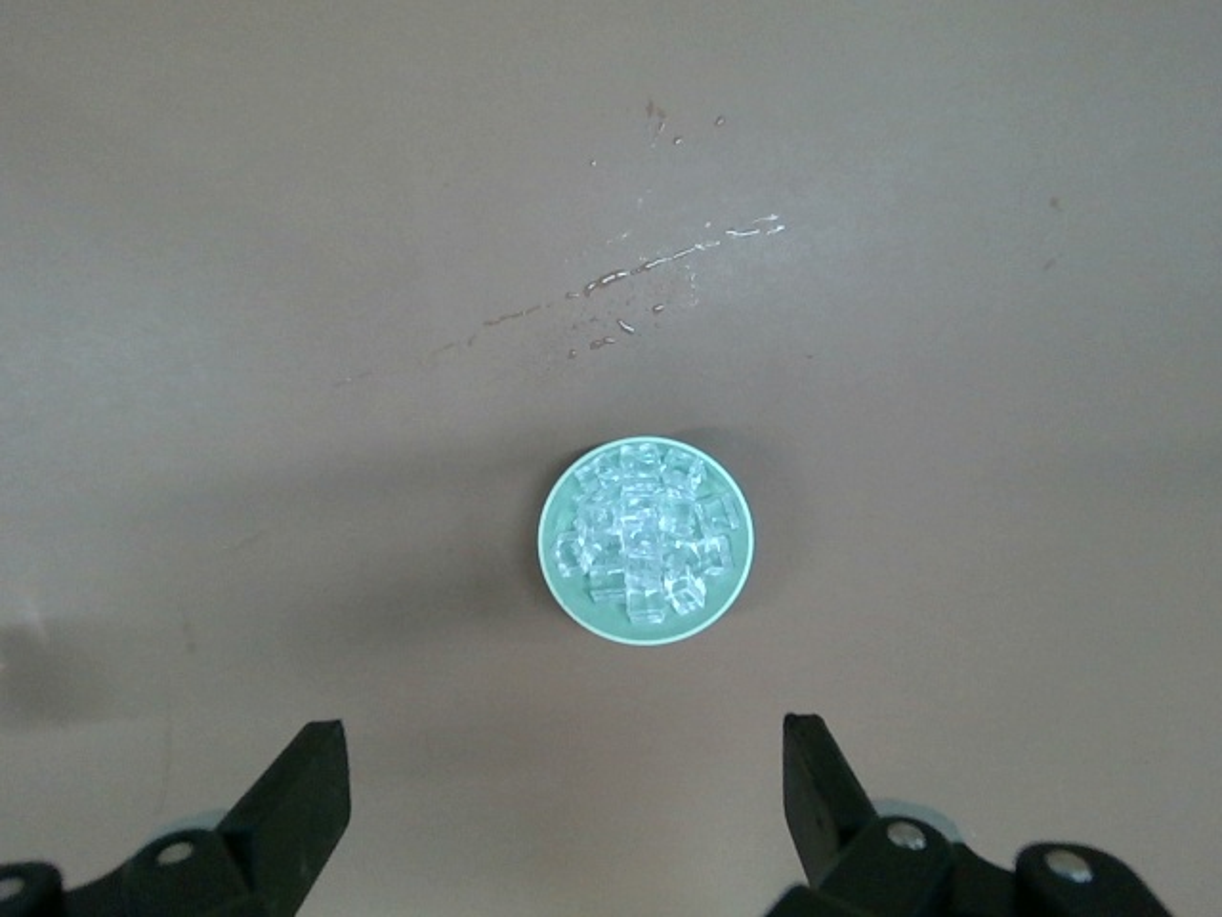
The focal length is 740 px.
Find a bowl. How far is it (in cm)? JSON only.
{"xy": [548, 543], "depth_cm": 46.7}
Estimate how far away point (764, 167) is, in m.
0.468
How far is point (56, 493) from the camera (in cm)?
51.4
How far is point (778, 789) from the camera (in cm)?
54.5
